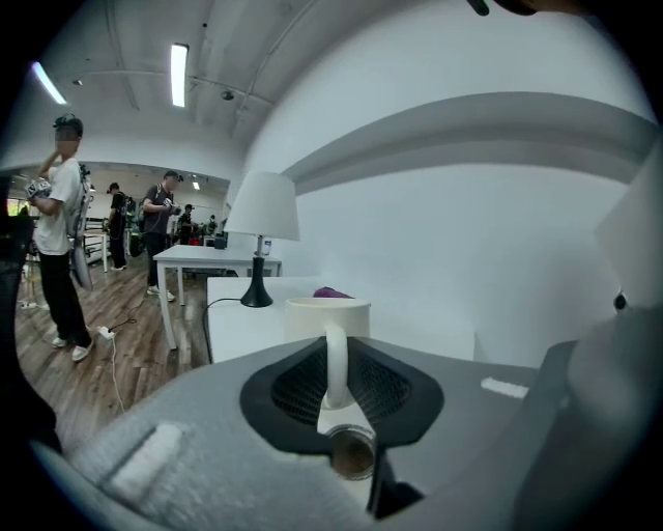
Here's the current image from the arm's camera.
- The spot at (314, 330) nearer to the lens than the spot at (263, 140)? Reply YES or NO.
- YES.
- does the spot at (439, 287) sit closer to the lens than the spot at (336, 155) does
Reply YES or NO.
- YES.
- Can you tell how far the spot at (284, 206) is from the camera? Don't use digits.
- Three hundred eighty-two millimetres.
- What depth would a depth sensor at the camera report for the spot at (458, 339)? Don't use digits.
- Three hundred thirty-six millimetres.
